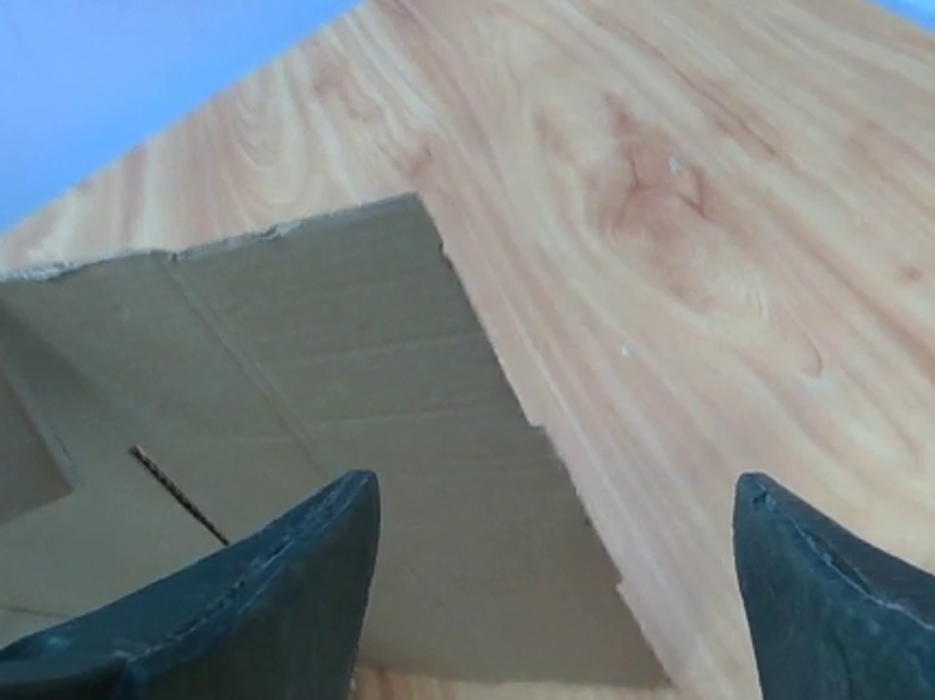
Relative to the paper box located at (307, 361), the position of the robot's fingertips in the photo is lower.
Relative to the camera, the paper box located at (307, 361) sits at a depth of 17.7 cm.
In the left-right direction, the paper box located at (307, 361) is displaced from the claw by 4.7 cm to the left.
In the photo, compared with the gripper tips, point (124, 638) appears lower.
